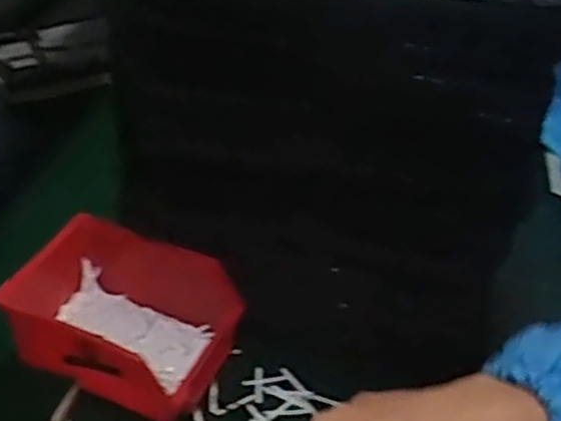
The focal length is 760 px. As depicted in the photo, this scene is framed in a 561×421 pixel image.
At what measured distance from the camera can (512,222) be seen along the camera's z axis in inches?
19.19

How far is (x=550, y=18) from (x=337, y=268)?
21.1 centimetres

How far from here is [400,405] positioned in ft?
1.274

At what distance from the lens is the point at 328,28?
0.420 meters

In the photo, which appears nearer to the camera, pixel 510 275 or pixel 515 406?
pixel 515 406

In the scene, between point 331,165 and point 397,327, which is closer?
point 331,165

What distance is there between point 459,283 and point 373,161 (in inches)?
4.46

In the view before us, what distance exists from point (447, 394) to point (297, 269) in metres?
0.168

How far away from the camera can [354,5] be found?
1.335 feet

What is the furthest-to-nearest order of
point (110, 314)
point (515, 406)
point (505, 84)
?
point (110, 314) → point (505, 84) → point (515, 406)

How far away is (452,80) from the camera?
419mm

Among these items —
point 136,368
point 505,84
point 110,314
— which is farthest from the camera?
point 110,314

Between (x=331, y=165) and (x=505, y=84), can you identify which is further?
(x=331, y=165)

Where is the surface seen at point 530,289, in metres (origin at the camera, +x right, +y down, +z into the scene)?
(0.166, 0.053, 0.526)

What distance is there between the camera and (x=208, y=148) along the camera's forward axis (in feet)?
1.609

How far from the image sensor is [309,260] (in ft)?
1.720

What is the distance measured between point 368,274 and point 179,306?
14.4cm

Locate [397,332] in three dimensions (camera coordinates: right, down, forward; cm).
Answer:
(8.1, 8.6, 54.3)

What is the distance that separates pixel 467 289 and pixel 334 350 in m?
0.103

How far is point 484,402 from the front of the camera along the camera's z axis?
378 mm

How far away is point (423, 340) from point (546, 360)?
16.3cm

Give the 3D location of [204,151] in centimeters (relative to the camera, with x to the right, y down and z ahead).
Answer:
(-4.9, -3.8, 49.3)

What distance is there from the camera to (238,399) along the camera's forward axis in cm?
53.0
